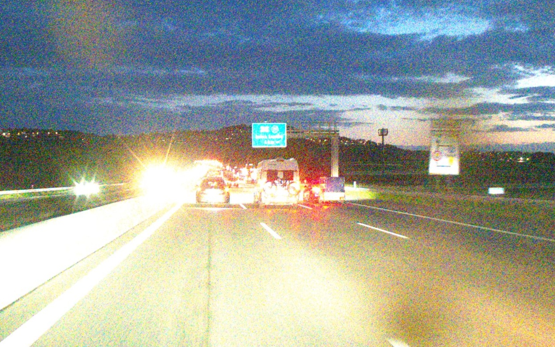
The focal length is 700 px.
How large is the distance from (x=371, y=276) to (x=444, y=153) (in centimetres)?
3577

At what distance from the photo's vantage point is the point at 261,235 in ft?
63.6

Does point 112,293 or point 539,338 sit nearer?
point 539,338

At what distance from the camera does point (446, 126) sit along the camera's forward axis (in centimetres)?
4572

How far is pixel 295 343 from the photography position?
21.9 feet

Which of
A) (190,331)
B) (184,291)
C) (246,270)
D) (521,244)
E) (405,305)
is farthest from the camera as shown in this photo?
(521,244)

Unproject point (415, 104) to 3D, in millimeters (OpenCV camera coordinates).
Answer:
(8877, -4223, 46003)

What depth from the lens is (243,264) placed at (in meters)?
12.7

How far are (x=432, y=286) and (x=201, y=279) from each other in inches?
135

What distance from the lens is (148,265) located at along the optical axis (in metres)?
12.3

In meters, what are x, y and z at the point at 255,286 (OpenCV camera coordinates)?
(-0.32, 1.57, 10.17)

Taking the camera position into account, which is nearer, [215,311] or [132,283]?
[215,311]

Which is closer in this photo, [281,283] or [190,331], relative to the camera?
[190,331]

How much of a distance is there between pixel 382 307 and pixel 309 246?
318 inches

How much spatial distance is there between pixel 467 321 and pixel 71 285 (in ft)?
17.5

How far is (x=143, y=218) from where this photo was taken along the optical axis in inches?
933

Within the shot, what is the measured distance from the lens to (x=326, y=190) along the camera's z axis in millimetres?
41205

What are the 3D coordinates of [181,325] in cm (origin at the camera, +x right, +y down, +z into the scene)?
(-101, 152, 728)

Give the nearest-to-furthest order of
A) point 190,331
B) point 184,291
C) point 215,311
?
point 190,331 → point 215,311 → point 184,291

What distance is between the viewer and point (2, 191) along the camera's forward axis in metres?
76.4

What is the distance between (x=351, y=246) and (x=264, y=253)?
2.91 metres

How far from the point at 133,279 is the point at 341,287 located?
3137 millimetres

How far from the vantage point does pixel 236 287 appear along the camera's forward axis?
9.96 m
